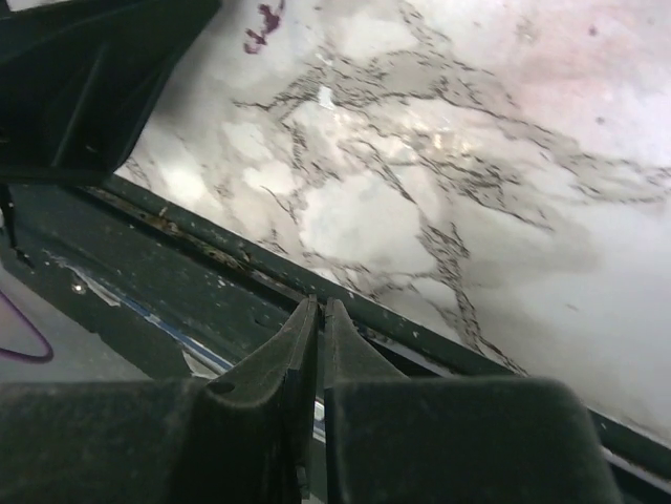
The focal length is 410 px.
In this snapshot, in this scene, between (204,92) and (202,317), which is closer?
(204,92)

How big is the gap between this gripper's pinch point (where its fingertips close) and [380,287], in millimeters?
28

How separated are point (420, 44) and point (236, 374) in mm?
104

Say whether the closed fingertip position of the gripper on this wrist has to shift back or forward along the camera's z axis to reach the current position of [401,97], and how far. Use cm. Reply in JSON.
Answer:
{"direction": "back", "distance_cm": 1.9}

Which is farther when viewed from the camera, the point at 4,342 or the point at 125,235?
the point at 4,342

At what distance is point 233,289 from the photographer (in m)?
0.22

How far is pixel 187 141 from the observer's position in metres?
0.19

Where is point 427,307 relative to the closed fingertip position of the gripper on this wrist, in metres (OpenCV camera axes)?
(0.039, 0.000, 0.007)

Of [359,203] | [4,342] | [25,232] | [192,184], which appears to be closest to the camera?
[359,203]

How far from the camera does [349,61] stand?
0.440 ft

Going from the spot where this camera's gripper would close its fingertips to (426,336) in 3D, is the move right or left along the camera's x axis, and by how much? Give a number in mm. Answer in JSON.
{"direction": "right", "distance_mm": 41}

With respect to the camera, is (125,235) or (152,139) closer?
(152,139)

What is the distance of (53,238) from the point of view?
30.1 cm

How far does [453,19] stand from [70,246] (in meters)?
0.29

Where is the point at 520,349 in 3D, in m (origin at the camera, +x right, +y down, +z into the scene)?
(0.063, 0.033, 0.143)

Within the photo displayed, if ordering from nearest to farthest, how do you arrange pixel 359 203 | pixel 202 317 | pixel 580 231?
1. pixel 580 231
2. pixel 359 203
3. pixel 202 317

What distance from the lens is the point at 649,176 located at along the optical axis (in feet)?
0.34

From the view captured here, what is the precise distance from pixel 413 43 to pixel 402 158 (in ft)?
0.11

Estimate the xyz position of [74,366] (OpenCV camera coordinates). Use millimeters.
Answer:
(-247, 105, 380)

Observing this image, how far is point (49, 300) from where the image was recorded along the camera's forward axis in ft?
1.14

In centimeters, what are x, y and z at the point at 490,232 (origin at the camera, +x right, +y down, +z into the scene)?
(4.9, -0.7, 13.2)

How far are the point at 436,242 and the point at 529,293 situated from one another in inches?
1.36

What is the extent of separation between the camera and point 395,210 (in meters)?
0.15

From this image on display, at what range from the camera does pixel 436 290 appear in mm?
151

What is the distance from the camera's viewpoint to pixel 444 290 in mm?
149

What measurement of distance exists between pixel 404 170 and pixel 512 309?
2.34 inches

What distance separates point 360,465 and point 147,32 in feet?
0.46
